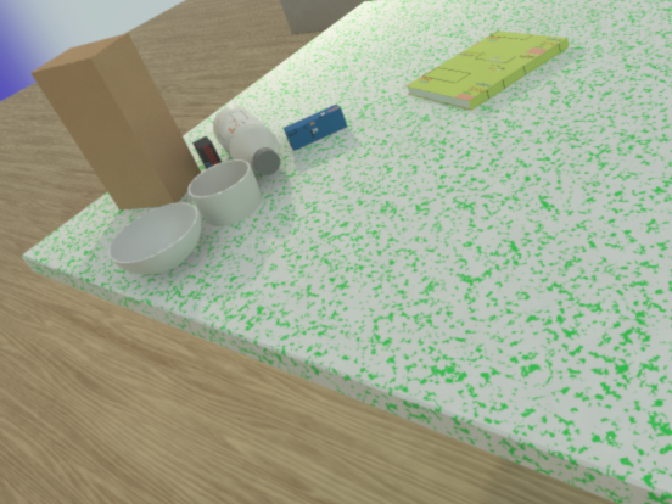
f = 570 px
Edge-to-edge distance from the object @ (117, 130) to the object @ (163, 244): 7 centimetres
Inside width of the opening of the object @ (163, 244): 10 centimetres
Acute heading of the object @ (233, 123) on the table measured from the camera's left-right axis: 65°
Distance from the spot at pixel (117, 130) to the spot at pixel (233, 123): 14 centimetres
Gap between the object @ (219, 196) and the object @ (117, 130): 6 centimetres
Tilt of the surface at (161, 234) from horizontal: 46°
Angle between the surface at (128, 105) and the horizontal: 90°
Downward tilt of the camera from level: 36°
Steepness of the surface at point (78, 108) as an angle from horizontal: 90°
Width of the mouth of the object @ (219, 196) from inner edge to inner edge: 7 centimetres
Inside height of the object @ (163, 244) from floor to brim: 3 centimetres
